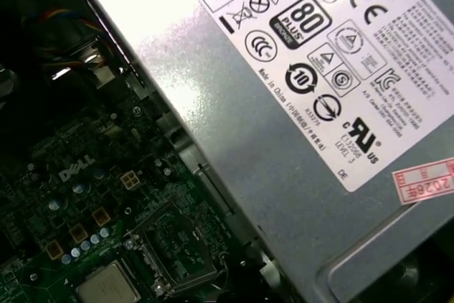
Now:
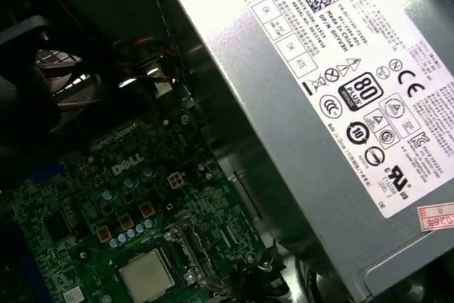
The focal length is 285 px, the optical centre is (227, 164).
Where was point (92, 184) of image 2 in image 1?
[38, 195]
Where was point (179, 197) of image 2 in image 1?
[139, 199]
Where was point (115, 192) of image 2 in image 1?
[65, 200]
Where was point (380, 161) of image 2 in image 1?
[335, 113]
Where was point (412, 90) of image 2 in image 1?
[371, 14]
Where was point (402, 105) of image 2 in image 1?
[358, 36]
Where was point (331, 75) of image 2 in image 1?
[259, 3]
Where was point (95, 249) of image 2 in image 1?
[46, 268]
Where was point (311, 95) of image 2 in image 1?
[233, 32]
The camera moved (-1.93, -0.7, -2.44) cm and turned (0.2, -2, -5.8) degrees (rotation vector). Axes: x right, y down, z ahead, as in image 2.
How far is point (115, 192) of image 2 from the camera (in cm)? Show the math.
Same point in image 1: (65, 200)
Lens distortion: small
Without the rotation = (65, 200) rotated by (-0.2, 2, 5.8) degrees = (75, 185)
Parallax in x = 75 - 115 = -40 px
Pixels from centre = 75 - 227 = -152 px
Depth = (focal length * move right - pixels from centre * move ahead) / parallax = (285 * (-1.93) - (-152) * (-2.44)) / (-40) = (-550.05 - 370.88) / (-40) = -920.93 / (-40) = 23.0 cm
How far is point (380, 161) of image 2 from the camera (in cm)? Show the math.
Same point in image 1: (335, 113)
Lens distortion: small
Without the rotation = (335, 113) rotated by (-0.2, 2, 5.8) degrees = (351, 125)
Parallax in y = 125 - 161 = -36 px
Pixels from centre = 125 - 164 = -39 px
Depth = (focal length * move down - pixels from centre * move ahead) / parallax = (285 * (-0.7) - (-39) * (-2.44)) / (-36) = (-199.5 - 95.16) / (-36) = -294.66 / (-36) = 8.2 cm
